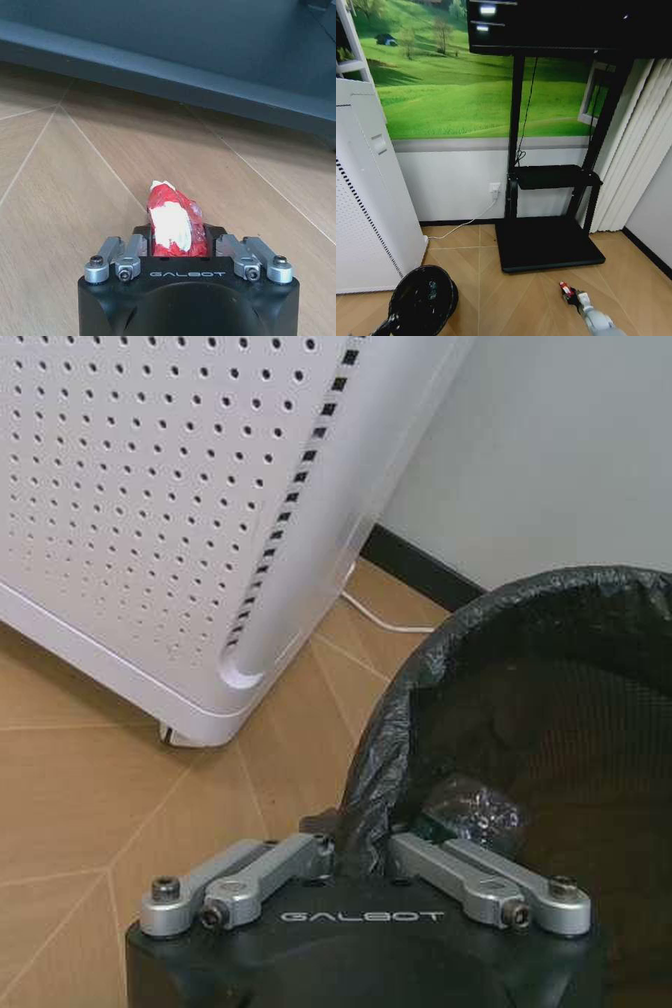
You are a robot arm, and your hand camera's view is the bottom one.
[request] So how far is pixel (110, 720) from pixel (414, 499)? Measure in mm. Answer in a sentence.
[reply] The direct distance between pixel (110, 720) and pixel (414, 499) works out to 551 mm.
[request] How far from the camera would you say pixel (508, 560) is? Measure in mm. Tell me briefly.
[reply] Looking through the camera, pixel (508, 560) is about 879 mm away.
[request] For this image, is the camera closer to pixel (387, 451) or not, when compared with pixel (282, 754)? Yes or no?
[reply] yes
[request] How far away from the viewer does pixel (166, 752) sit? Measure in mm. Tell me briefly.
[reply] The image puts pixel (166, 752) at a depth of 553 mm.
